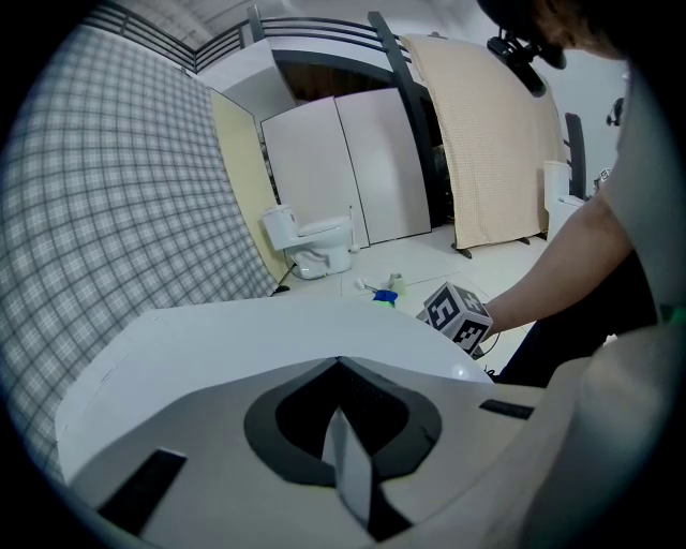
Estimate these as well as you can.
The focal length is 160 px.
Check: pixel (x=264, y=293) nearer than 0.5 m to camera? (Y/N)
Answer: N
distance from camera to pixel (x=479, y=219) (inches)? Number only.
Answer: 39.4
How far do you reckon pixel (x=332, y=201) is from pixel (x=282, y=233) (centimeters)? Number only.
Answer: 78.2
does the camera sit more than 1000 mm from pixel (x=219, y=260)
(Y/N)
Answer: N
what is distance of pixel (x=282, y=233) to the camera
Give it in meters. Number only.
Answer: 1.123
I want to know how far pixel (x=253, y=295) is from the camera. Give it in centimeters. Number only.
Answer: 94.6
